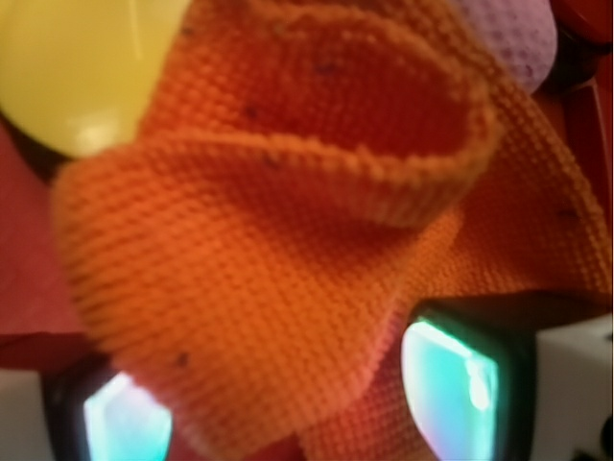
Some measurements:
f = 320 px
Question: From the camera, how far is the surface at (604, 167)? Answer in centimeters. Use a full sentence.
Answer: The surface at (604, 167) sits 9.6 cm from the camera.

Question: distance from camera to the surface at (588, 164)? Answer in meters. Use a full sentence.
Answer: The camera sees the surface at (588, 164) at a depth of 0.101 m.

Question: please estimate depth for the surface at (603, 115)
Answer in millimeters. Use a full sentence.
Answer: The distance from the camera to the surface at (603, 115) is 97 mm.

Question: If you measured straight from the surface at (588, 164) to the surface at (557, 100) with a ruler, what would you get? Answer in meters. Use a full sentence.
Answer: The straight-line distance between the surface at (588, 164) and the surface at (557, 100) is 0.028 m.

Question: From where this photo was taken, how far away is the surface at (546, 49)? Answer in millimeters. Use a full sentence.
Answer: From the viewpoint of this photo, the surface at (546, 49) is 66 mm away.

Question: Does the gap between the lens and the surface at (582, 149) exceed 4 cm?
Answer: Yes.

